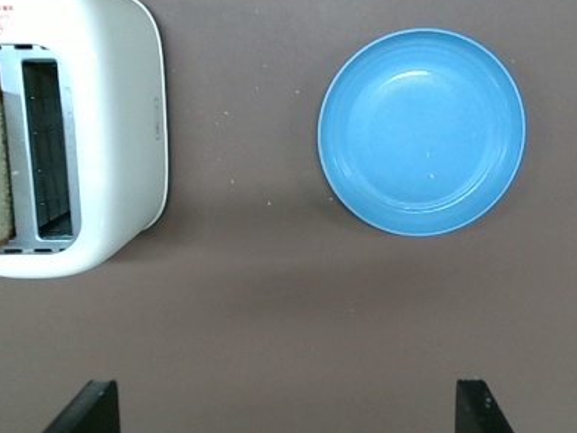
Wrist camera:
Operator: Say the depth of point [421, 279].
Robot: 0.588 meters, roughly.
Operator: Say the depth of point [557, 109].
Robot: 0.540 meters, roughly.
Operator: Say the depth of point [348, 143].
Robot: 0.549 meters, roughly.
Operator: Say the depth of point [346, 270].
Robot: 0.590 meters, roughly.
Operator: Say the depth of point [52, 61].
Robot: 0.401 meters, roughly.
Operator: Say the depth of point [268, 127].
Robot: 0.558 meters, roughly.
